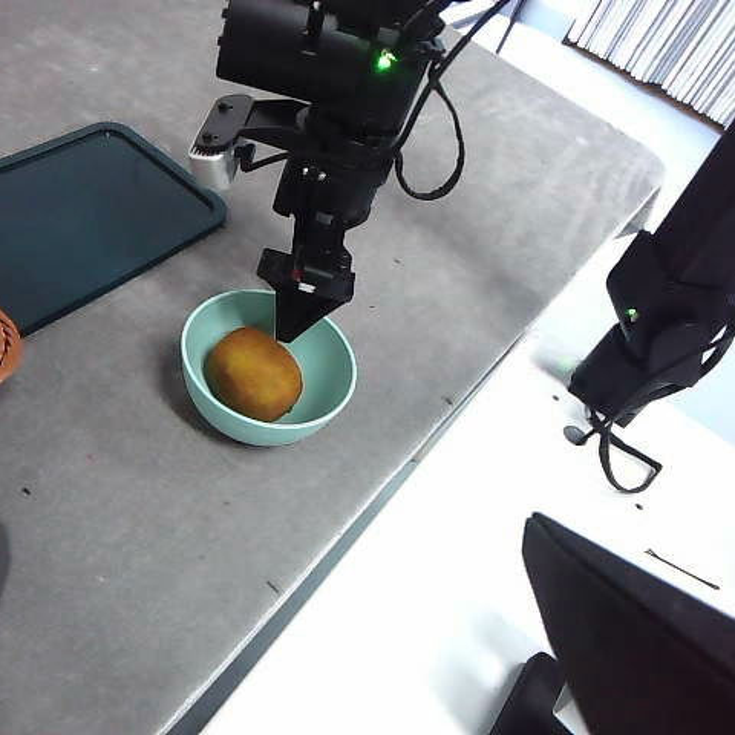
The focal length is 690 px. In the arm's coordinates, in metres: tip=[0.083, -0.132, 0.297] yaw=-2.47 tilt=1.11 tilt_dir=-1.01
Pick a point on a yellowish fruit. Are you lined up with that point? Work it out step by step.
Yellowish fruit: at (254, 372)
Going straight down, the gripper lands: below the image
Gap right in the image ≈ 0.040 m
Gap up in the image ≈ 0.246 m
Image right, in the arm's axes = (cos(yaw), sin(yaw)) = (cos(-2.47), sin(-2.47)) = (-0.783, -0.622)
Image up, in the arm's axes = (-sin(yaw), cos(yaw)) = (0.622, -0.783)
Move = gap right × image right + gap up × image up = 0.040 × (-0.783, -0.622) + 0.246 × (0.622, -0.783) = (0.122, -0.217) m
New position = tip + move = (0.083, -0.132) + (0.122, -0.217) = (0.205, -0.349) m
Length of the move = √(0.122² + (-0.217)²) = 0.249 m
Lined up (within 0.02 m)? 0.249 ≥ 0.02, so no
